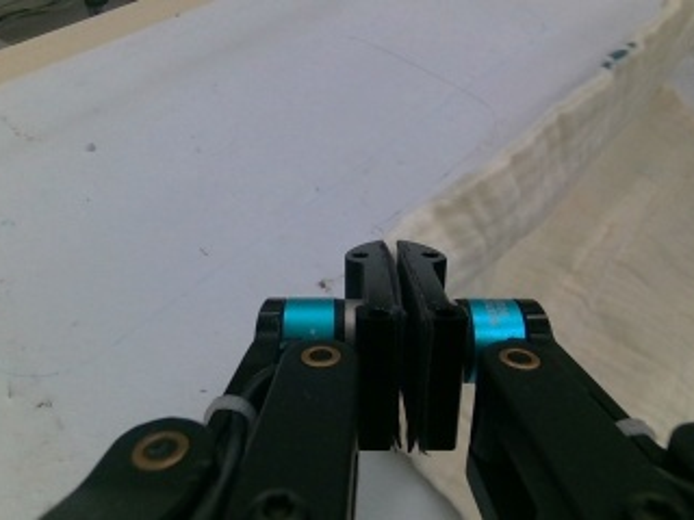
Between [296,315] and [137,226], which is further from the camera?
[137,226]

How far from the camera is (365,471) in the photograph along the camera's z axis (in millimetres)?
162

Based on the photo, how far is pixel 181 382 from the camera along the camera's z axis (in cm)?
17.8

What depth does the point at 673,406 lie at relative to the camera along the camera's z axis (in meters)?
0.180

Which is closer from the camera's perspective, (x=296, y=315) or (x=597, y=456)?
(x=597, y=456)

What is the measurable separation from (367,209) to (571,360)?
166mm

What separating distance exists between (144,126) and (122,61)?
0.243 feet

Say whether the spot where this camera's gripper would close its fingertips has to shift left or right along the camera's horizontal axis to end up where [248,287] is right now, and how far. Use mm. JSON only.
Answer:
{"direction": "left", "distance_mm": 52}

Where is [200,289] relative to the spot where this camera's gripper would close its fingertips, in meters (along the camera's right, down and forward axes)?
(-0.073, 0.005, 0.090)

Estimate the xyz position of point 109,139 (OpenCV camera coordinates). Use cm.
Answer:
(-13.2, -6.7, 26.0)

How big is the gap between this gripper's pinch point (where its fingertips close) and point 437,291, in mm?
26

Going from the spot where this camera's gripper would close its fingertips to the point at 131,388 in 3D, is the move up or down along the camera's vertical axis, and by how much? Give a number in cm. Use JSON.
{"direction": "down", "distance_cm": 4.1}

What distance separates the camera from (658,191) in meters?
0.250

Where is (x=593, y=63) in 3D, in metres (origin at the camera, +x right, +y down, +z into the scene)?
(0.171, -0.137, 0.326)

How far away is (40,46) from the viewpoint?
0.317 m

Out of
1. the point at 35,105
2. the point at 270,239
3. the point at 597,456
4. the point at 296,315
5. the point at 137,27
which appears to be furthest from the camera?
the point at 137,27

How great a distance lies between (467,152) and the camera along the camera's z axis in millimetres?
264

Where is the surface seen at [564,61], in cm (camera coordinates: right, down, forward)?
(15.2, -13.9, 32.7)

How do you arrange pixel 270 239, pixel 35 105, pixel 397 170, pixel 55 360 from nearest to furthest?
pixel 55 360
pixel 270 239
pixel 397 170
pixel 35 105

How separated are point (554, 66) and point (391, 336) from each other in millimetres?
313

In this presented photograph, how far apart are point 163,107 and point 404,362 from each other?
0.250 m

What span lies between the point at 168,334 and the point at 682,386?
0.205 m

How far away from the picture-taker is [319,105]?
0.286 metres

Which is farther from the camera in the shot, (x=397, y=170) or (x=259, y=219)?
(x=397, y=170)

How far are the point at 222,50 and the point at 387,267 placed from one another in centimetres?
27.5

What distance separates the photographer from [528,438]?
0.190ft

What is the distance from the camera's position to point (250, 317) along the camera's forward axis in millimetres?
196
